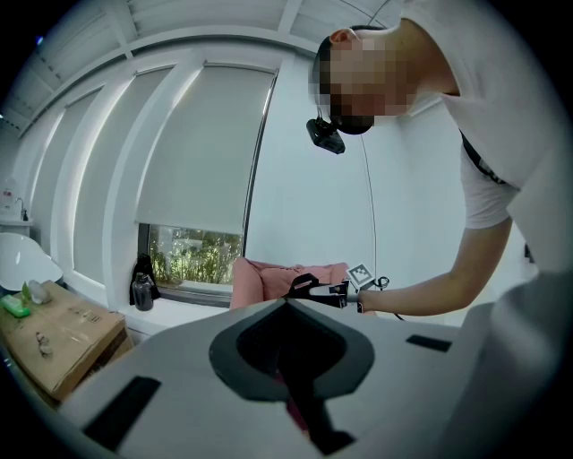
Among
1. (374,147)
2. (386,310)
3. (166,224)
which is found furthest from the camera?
(374,147)

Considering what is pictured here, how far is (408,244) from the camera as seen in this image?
0.998 meters

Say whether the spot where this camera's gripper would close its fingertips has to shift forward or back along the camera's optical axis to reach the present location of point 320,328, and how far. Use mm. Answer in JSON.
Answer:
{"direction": "back", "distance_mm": 42}

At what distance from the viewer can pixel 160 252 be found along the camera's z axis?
896 millimetres

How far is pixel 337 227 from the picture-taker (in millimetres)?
771

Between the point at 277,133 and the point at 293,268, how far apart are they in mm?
763

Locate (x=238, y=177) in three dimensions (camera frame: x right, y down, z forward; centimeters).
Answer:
(-29.6, -33.5, 80.1)

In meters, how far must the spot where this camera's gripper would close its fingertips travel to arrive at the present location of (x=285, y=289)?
0.502

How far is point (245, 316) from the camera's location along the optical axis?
78 mm

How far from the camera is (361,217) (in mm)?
827

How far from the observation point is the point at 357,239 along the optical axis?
0.814 metres

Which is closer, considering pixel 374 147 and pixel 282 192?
pixel 282 192

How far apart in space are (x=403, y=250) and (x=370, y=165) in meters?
0.791

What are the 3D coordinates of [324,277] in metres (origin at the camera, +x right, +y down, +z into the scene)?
(0.206, 0.245, 0.671)

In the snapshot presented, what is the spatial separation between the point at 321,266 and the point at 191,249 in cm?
102.7

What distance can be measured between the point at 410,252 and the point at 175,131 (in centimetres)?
222.6

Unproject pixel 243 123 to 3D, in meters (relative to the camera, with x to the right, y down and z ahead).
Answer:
(-0.303, -0.791, 0.816)

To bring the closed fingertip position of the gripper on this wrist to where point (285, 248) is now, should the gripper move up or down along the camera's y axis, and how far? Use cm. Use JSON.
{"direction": "down", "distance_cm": 3.9}

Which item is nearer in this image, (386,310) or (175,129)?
(386,310)

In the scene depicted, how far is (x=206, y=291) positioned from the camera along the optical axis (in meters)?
0.954

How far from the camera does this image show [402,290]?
29.2 cm

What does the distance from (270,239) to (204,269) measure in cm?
77.1

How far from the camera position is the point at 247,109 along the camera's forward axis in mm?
826

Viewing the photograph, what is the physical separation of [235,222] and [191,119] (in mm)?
880

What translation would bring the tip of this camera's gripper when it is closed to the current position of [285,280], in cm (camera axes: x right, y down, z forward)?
(-0.8, 16.9, 47.4)

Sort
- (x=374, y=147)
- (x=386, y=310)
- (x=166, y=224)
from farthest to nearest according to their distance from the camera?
1. (x=374, y=147)
2. (x=166, y=224)
3. (x=386, y=310)
